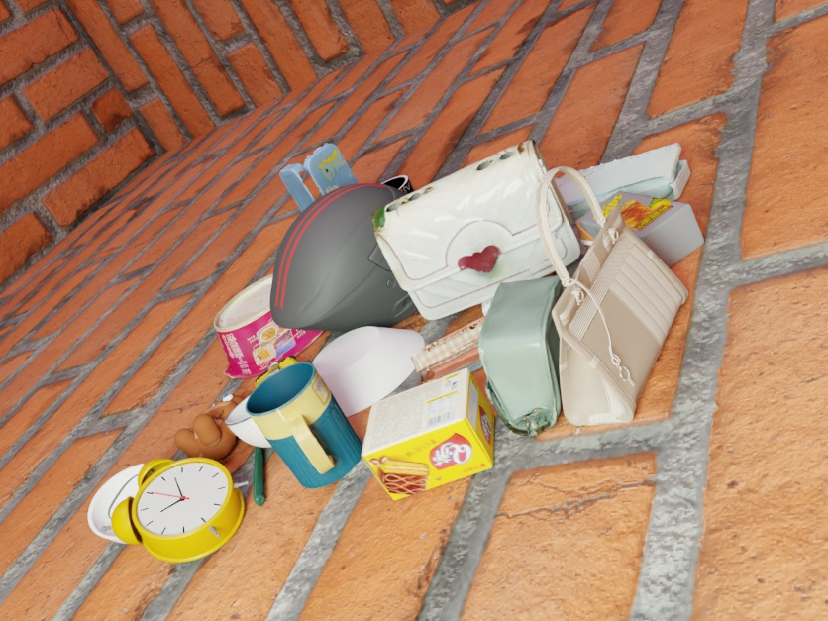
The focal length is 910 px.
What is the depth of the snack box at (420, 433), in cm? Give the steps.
Edges: (363, 459), (494, 410)
Physical size ~ 13.0 cm
Apparent size = sqrt((494 - 363)**2 + (459 - 410)**2) = 140 px
Depth = focal length * physical size / apparent size = 910 * 13.0 / 140 = 84.5 cm
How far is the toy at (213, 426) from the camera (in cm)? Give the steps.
Edges: (177, 447), (244, 396)
Physical size ~ 10.3 cm
Apparent size = sqrt((244 - 177)**2 + (447 - 396)**2) = 84 px
Depth = focal length * physical size / apparent size = 910 * 10.3 / 84 = 111.6 cm
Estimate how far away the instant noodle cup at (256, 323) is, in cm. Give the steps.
Edges: (271, 275), (230, 377)
Physical size ~ 15.7 cm
Apparent size = sqrt((271 - 230)**2 + (377 - 275)**2) = 110 px
Depth = focal length * physical size / apparent size = 910 * 15.7 / 110 = 129.9 cm
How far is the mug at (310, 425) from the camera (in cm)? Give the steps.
Edges: (270, 374), (339, 479)
Physical size ~ 12.7 cm
Apparent size = sqrt((339 - 270)**2 + (479 - 374)**2) = 126 px
Depth = focal length * physical size / apparent size = 910 * 12.7 / 126 = 91.7 cm
